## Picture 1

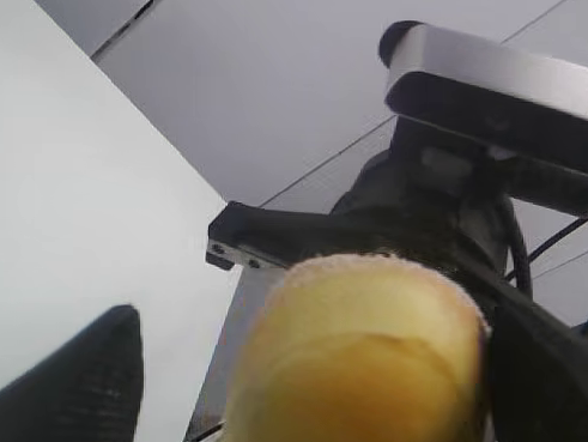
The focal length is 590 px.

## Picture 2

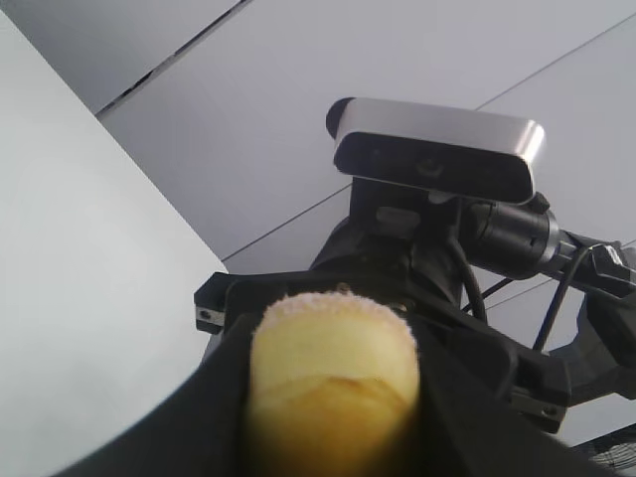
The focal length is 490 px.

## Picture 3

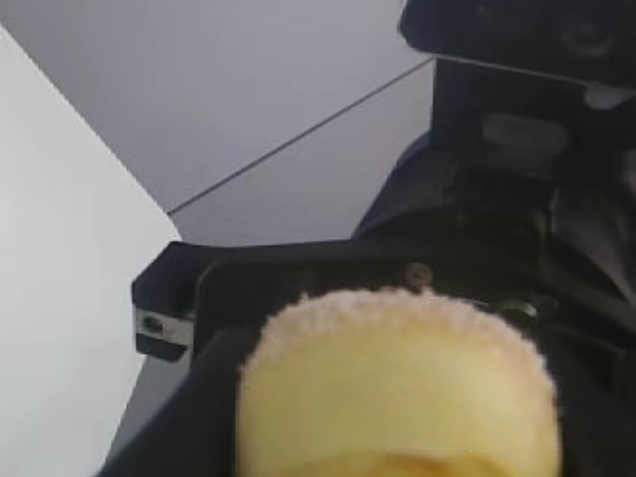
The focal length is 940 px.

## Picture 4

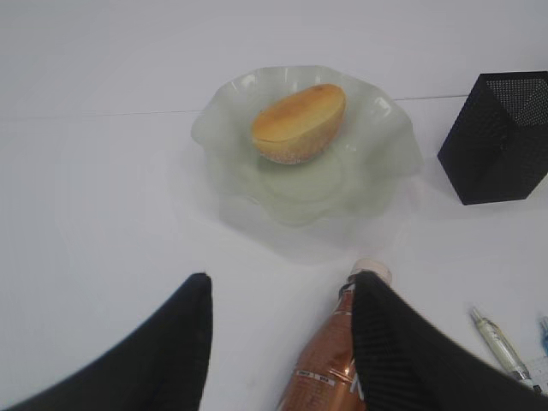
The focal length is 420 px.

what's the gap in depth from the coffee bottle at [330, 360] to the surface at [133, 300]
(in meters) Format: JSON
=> {"answer_m": 0.077}
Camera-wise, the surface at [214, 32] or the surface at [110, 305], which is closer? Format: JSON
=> {"answer": "surface at [110, 305]"}
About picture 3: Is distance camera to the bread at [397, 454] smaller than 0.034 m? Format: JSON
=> {"answer": false}
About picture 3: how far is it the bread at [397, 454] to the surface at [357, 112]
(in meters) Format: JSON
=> {"answer_m": 0.820}
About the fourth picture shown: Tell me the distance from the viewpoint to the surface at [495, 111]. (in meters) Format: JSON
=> {"answer_m": 0.366}
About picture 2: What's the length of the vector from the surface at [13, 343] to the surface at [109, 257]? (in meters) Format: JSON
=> {"answer_m": 0.159}
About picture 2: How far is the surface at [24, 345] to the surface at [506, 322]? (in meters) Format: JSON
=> {"answer_m": 0.882}
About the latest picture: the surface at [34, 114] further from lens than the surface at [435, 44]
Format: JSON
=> {"answer": false}
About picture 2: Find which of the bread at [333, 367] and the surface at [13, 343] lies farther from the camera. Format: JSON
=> {"answer": "surface at [13, 343]"}
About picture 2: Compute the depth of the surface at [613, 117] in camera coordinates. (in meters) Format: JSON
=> {"answer_m": 0.809}
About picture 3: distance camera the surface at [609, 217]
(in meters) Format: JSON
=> {"answer_m": 0.220}
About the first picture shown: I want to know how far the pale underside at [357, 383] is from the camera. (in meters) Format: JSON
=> {"answer_m": 0.106}
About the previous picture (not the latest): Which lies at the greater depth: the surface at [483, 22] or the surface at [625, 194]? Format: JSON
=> {"answer": "surface at [625, 194]"}
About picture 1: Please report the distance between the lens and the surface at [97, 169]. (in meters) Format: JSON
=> {"answer_m": 0.597}
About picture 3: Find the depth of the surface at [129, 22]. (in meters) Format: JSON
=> {"answer_m": 0.845}
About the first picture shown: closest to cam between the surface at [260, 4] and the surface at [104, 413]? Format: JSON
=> {"answer": "surface at [104, 413]"}
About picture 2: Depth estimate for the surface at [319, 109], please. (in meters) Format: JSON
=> {"answer_m": 0.813}
